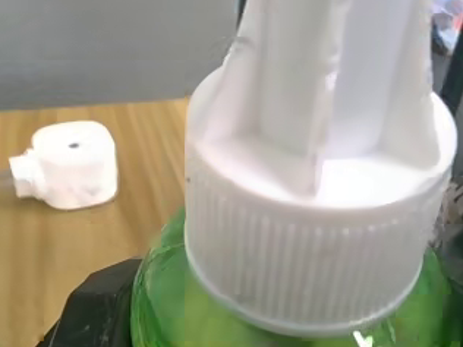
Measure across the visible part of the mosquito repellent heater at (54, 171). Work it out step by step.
True size ≈ 5.9 cm
Edges: (50, 125), (59, 209)
Apparent size = √((59 - 50)² + (209 - 125)²) = 84 px
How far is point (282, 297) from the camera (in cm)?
5.7
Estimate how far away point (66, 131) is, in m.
0.392
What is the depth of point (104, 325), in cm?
6.8
